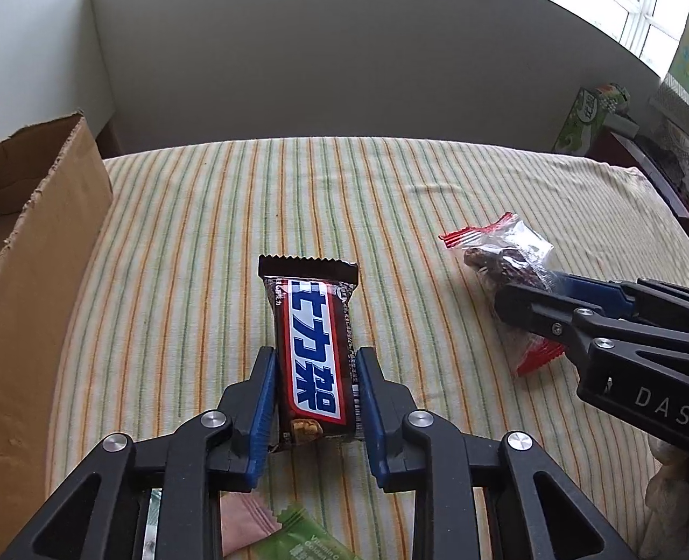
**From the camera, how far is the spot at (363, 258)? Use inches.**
6.6in.

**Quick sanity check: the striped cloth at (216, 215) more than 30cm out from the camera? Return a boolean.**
False

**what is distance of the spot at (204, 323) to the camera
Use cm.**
13.7cm.

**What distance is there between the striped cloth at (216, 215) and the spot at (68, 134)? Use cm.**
11.3cm.

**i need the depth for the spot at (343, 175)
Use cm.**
20.5cm.

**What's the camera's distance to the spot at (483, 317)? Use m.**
0.157m.

